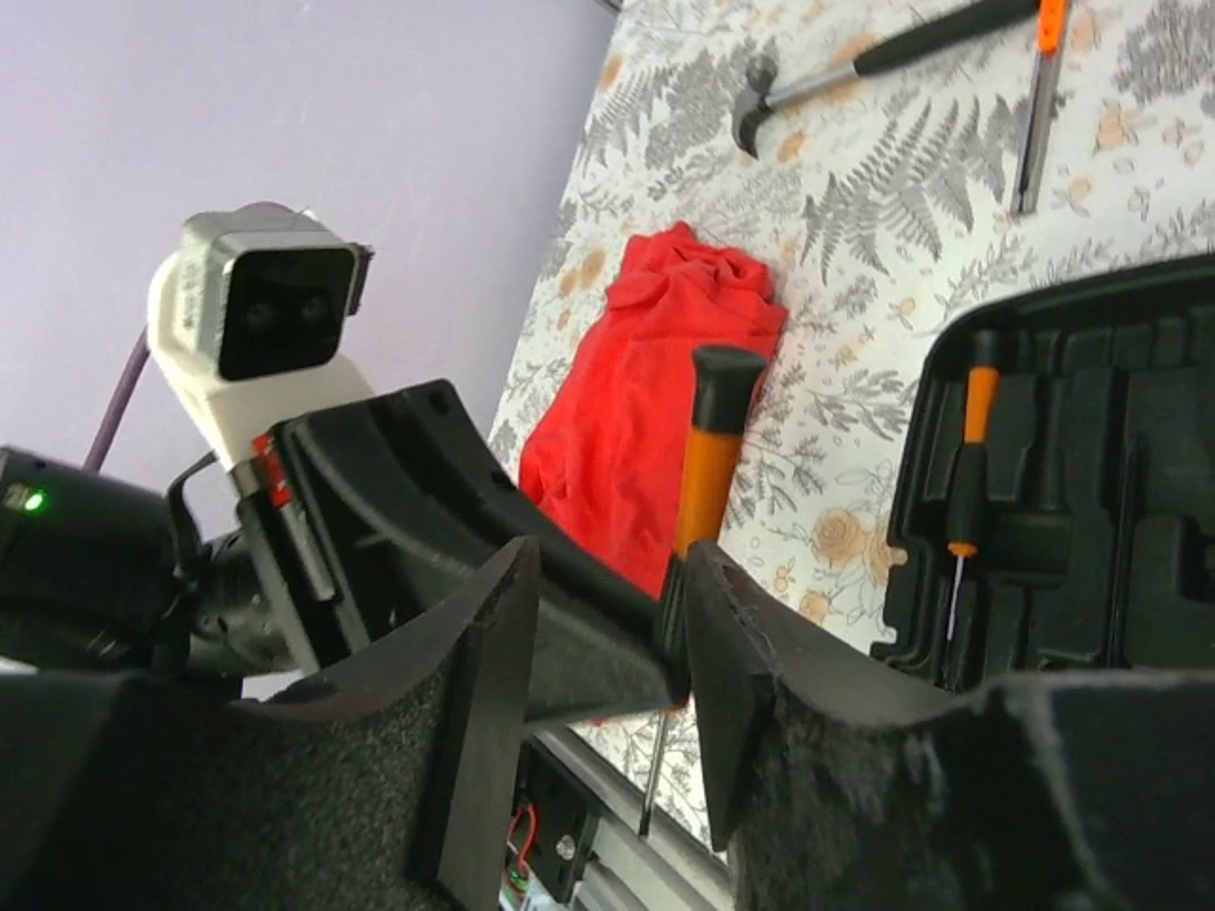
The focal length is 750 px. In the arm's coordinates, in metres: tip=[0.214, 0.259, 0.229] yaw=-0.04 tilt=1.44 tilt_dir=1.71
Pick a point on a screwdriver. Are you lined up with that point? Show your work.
Screwdriver: pixel (712, 467)
Where the gripper would land if lowered straight down: (1110, 682)
Error right in the image ≈ 0.014 m, after correcting for the viewing angle (in raw pixels, the point is left of the landing spot)
Error up in the image ≈ 0.020 m
Image right, in the arm's axes = (cos(yaw), sin(yaw)) = (cos(-0.04), sin(-0.04)) = (0.999, -0.040)
Image up, in the arm's axes = (-sin(yaw), cos(yaw)) = (0.040, 0.999)
Move = error right × image right + error up × image up = 0.014 × (0.999, -0.040) + 0.020 × (0.040, 0.999) = (0.015, 0.019) m
Target = tip + move = (0.214, 0.259) + (0.015, 0.019) = (0.229, 0.278) m
Distance to move = √(0.015² + 0.019²) = 0.024 m
Lined up (within 0.02 m)? 0.024 ≥ 0.02, so no
